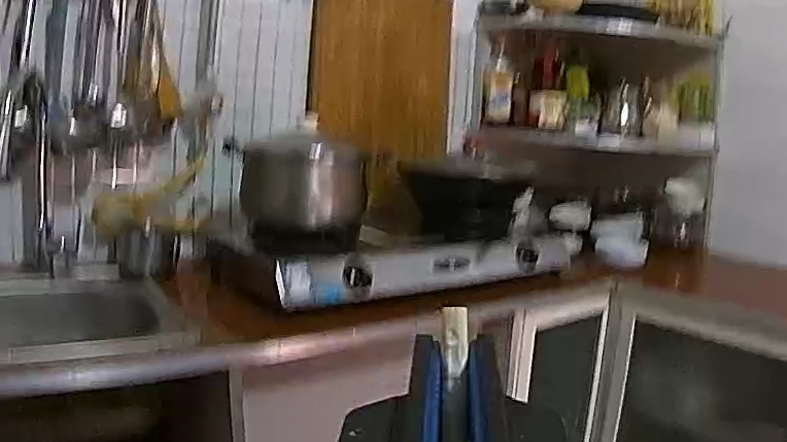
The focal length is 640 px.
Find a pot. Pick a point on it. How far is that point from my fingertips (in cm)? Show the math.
Where the fingertips would meet: at (450, 365), depth ≈ 13.1 cm
Pot: at (300, 181), depth ≈ 111.8 cm
Ahead = object depth - fingertip depth = 111.8 - 13.1 = 98.7 cm
Right of the fingertips ≈ -27.1 cm
Down from the fingertips ≈ -6.6 cm
Total distance = √(ahead² + right² + down²) = √(98.7² + (-27.1)² + (-6.6)²) = 102.6 cm
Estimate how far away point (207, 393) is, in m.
0.89
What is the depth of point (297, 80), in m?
1.50
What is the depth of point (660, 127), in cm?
174.6
